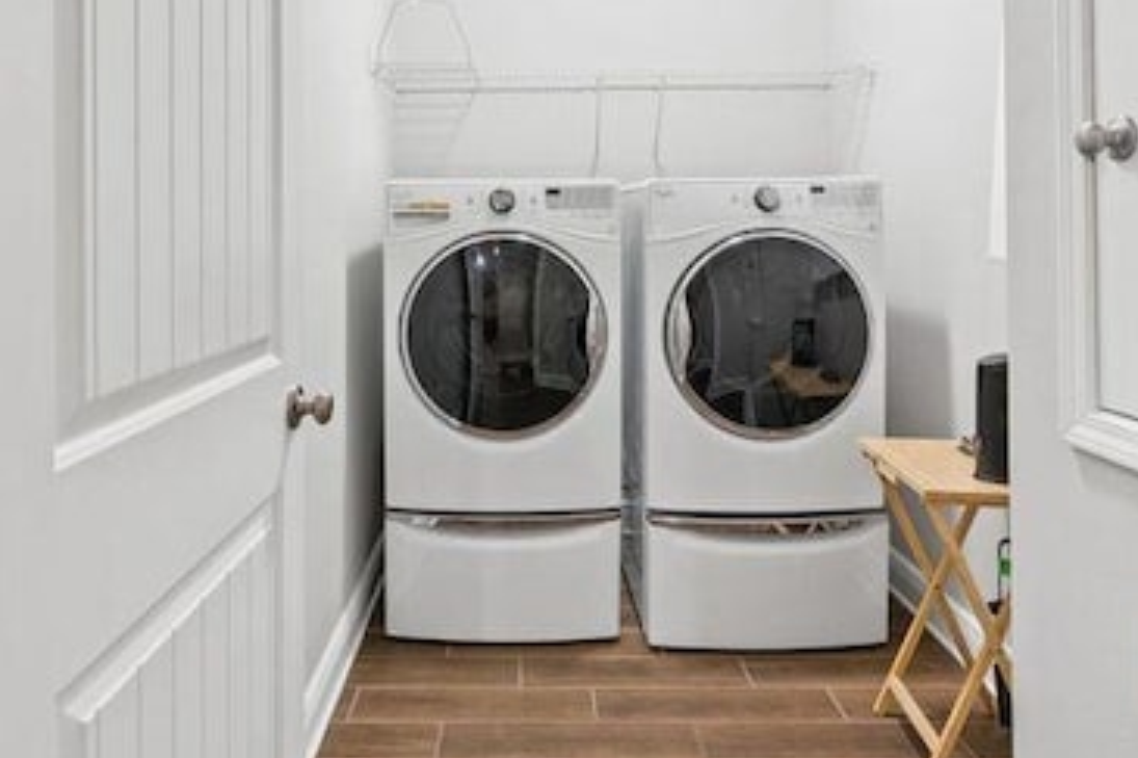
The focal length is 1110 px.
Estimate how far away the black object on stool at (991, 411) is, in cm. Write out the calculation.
Edges: (991, 354), (991, 483)
Real size parallel to the image plane ≈ 25.2 cm
Size in pixels = 483 − 354 = 129 px
Distance from the camera = focal length × real size / size in pixels = 1110 × 25.2 / 129 = 216.8 cm
